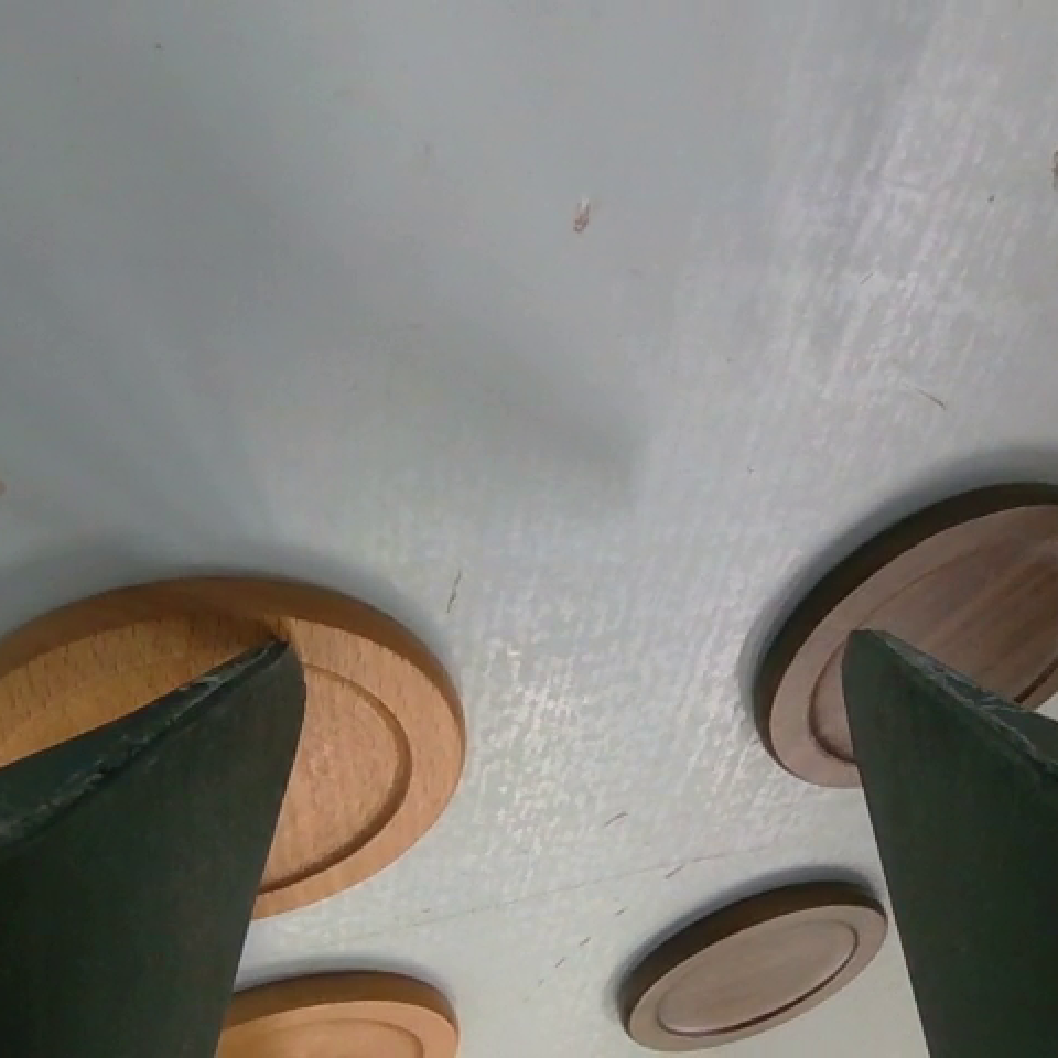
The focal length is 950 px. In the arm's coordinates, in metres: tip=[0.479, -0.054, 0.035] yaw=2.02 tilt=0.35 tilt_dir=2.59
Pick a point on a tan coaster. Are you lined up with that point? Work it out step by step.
Tan coaster: at (93, 660)
Spot straight below the gripper: (532, 567)
Offset right in the image ≈ -0.070 m
Offset up in the image ≈ 0.005 m (measured in the arm's xy plane; from this camera angle, the point appears below the landing spot)
Image right, in the arm's axes = (cos(yaw), sin(yaw)) = (cos(2.02), sin(2.02)) = (-0.434, 0.901)
Image up, in the arm's axes = (-sin(yaw), cos(yaw)) = (-0.901, -0.434)
Move = offset right · image right + offset up · image up = -0.070 · (-0.434, 0.901) + 0.005 · (-0.901, -0.434) = (0.026, -0.065) m
Target = tip + move = (0.479, -0.054) + (0.026, -0.065) = (0.505, -0.119) m
Length of the move = √(0.026² + (-0.065)²) = 0.070 m
Lined up (within 0.02 m)? 0.070 ≥ 0.02, so no
